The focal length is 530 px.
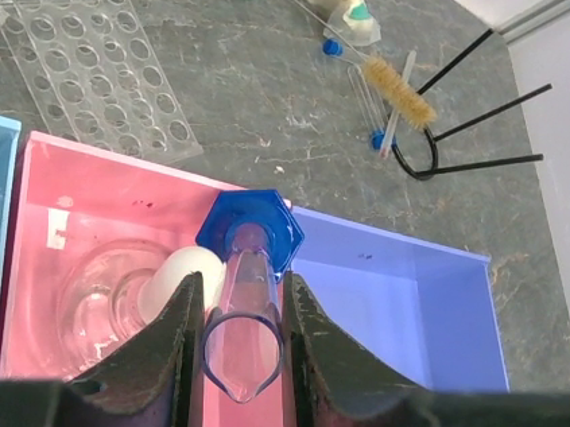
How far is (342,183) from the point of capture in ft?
1.557

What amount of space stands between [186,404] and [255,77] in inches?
14.69

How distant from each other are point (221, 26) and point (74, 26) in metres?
0.154

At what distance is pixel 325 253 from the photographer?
39.7 centimetres

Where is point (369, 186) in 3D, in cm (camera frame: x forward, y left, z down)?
(50.0, -7.8, -2.5)

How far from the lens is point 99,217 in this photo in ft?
0.999

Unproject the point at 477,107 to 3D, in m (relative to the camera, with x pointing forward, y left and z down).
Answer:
(0.713, -0.253, -0.140)

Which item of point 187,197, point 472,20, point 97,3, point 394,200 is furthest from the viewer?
point 472,20

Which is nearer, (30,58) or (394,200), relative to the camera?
(30,58)

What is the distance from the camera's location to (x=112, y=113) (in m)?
0.301

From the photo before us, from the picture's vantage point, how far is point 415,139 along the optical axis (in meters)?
0.581

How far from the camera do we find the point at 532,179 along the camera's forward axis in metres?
0.764

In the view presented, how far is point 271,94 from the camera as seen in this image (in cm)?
44.6

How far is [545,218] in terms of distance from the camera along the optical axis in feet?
2.471

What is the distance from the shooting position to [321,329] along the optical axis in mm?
103

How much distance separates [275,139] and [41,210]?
8.07 inches

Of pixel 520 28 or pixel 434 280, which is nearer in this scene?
pixel 434 280

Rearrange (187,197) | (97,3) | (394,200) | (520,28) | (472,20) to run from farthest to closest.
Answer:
(520,28) > (472,20) > (394,200) > (97,3) > (187,197)

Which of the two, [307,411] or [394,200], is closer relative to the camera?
[307,411]

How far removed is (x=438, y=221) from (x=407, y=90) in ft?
0.459

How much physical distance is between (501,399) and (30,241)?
0.283m

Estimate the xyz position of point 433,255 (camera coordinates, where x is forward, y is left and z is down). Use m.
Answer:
(0.419, -0.115, 0.033)

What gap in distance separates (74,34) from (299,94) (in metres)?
0.218
